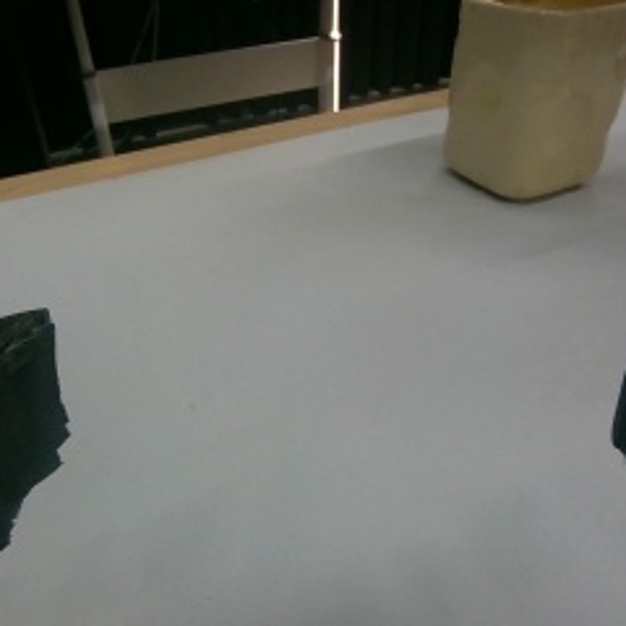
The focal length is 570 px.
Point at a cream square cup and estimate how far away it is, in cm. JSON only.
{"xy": [546, 50], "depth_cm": 30.0}
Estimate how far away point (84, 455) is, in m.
0.21
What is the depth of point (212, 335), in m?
0.26
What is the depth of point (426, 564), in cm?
17.0
